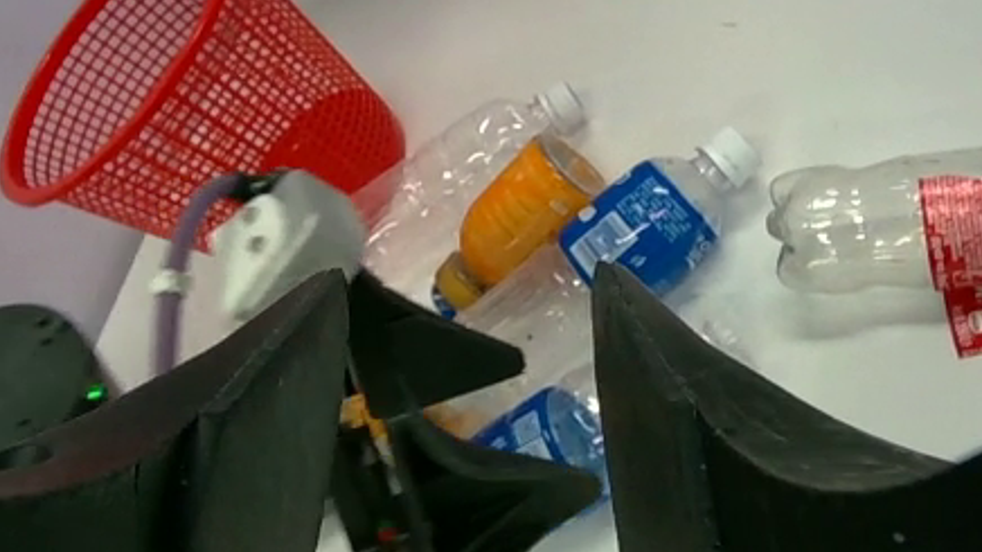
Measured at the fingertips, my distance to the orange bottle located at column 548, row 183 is 37.1 centimeters.
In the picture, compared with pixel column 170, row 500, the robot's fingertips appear higher.
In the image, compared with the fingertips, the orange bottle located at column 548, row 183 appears higher.
